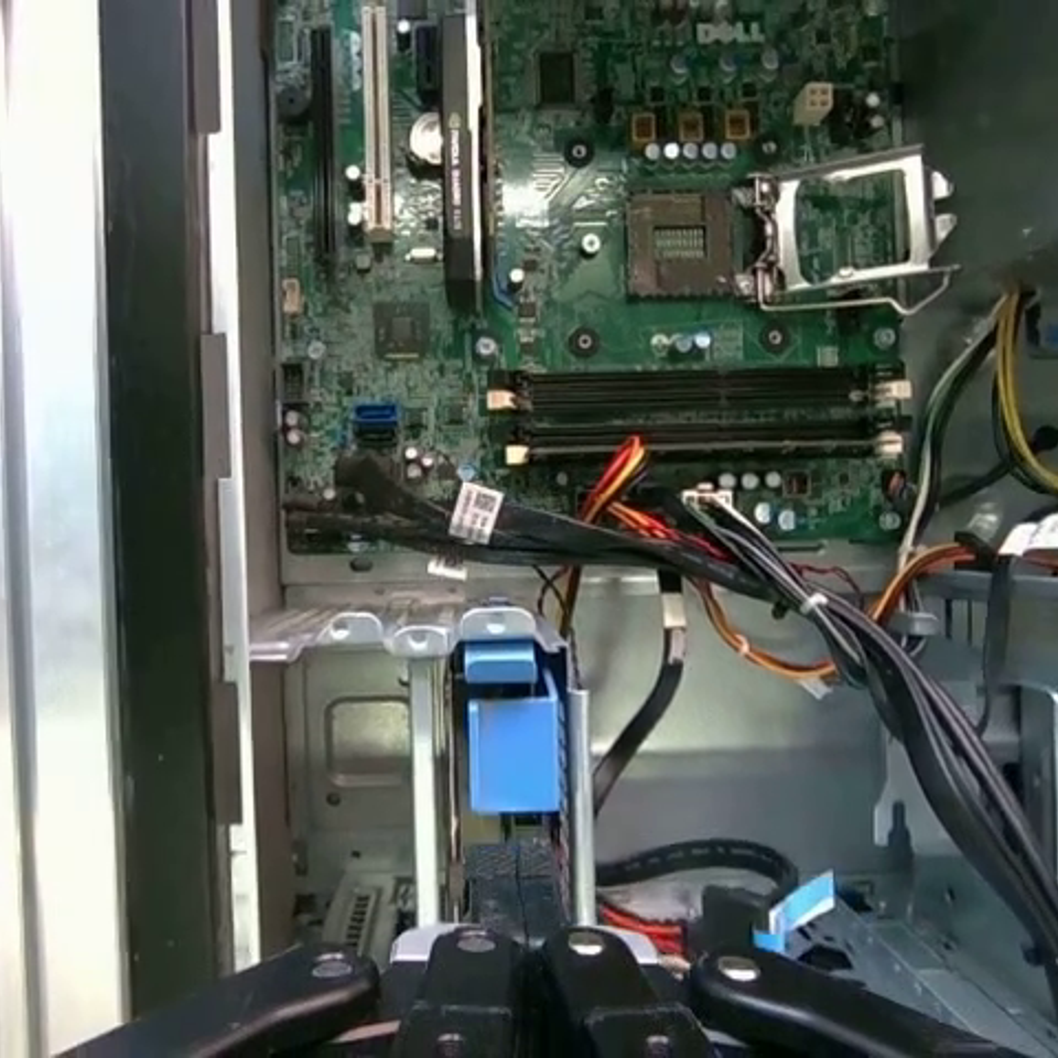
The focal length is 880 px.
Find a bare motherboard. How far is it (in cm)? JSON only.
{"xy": [547, 243], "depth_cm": 34.2}
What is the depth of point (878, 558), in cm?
34.9
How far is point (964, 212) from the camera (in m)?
0.308
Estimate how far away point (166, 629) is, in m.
0.186
